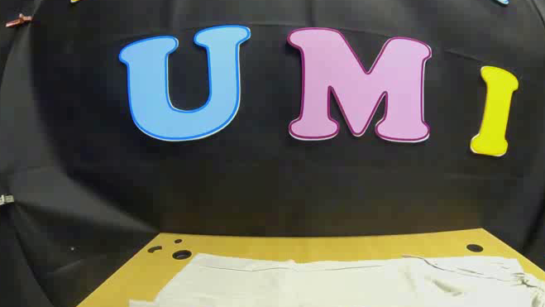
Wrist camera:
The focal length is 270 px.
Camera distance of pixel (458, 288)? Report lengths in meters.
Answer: 0.337m
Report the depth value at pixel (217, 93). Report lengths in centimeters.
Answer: 52.4cm
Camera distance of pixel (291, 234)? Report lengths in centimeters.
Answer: 63.1cm
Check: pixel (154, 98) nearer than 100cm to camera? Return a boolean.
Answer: true
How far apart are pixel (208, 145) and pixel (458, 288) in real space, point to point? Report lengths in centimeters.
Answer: 60.9cm
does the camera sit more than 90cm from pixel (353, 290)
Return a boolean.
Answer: false
